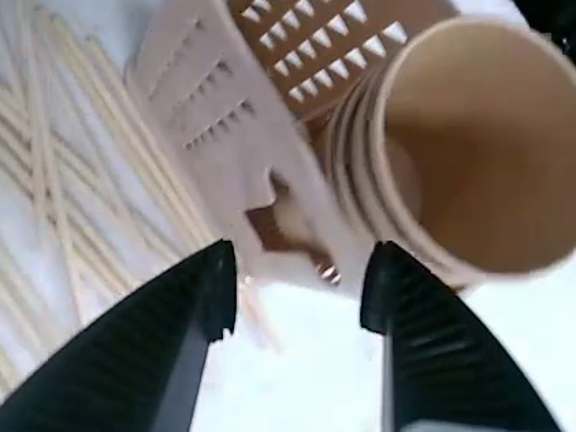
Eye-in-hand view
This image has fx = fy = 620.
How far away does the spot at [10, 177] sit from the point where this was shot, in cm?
29.9 cm.
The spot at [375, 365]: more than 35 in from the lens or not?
No.
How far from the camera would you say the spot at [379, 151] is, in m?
0.176 m.
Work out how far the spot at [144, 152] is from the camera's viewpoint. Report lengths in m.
0.324 m.
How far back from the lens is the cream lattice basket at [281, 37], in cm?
29.8 cm.
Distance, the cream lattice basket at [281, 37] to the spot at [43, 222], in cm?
14.8 cm.
